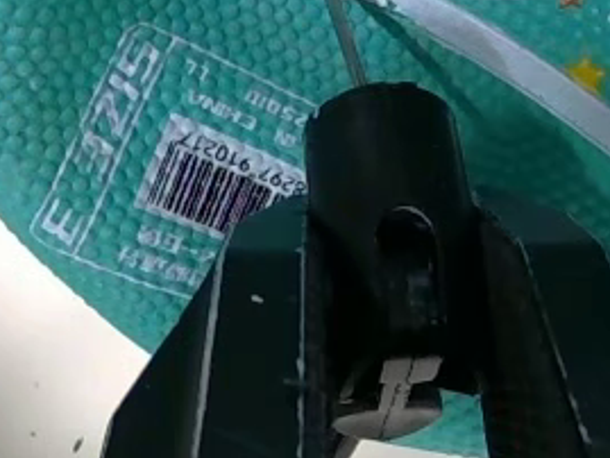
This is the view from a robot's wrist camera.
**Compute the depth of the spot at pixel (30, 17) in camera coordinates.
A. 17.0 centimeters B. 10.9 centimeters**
B

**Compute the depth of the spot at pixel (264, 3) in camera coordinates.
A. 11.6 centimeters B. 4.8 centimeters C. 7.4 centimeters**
A

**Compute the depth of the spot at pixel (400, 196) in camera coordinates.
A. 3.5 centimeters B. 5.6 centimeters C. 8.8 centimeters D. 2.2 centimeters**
C

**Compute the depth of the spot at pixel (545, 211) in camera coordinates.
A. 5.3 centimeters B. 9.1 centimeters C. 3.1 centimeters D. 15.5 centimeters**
B

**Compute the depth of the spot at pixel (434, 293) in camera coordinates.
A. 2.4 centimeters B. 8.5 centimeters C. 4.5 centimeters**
B

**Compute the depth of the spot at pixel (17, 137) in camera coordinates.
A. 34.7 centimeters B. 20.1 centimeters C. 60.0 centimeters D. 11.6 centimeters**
D

